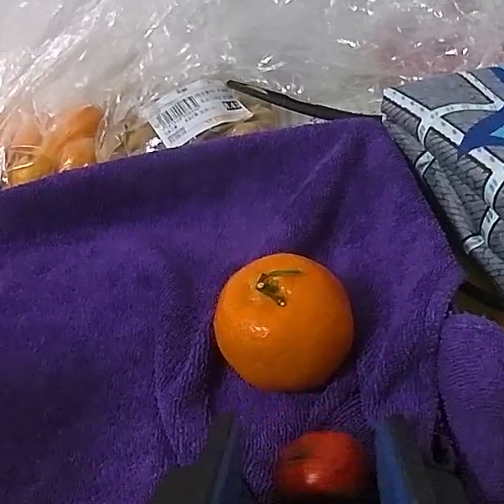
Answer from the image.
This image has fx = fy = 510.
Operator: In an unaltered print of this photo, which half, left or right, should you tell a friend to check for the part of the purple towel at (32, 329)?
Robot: left
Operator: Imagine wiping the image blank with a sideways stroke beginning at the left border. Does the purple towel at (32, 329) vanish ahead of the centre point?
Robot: yes
